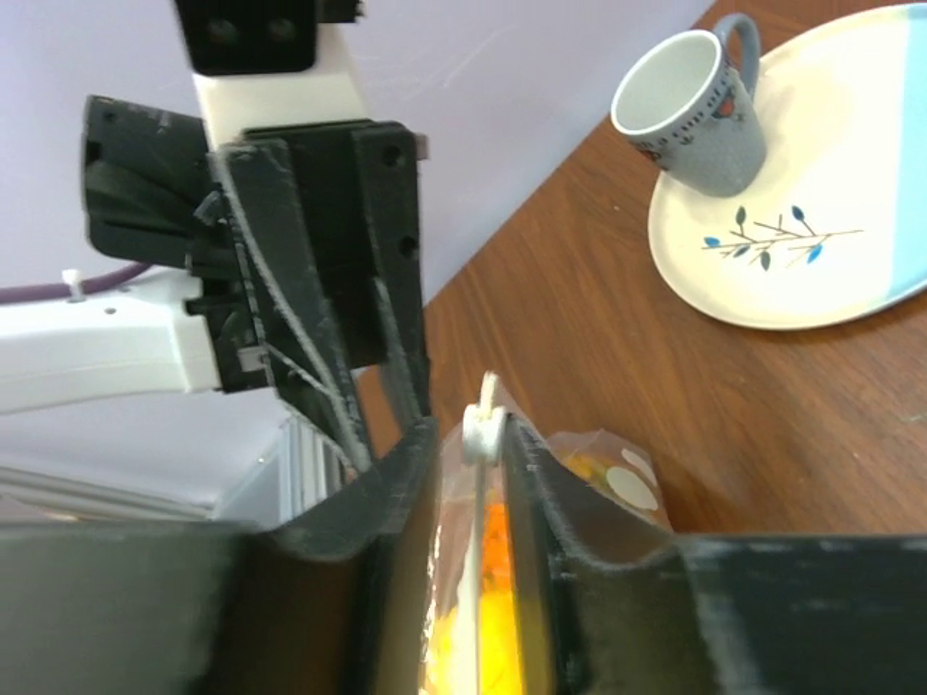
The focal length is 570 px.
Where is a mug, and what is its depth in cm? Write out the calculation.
Position in the image: (706, 116)
Edge pixels: (683, 32), (691, 187)
Span in pixels = sqrt((691 - 683)^2 + (187 - 32)^2) = 155 px
Physical span: about 8.8 cm
Distance = focal length * physical span / span in pixels = 570 * 8.8 / 155 = 32.4 cm
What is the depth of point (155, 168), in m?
0.248
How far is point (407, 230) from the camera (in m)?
0.205
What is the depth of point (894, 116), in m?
0.310
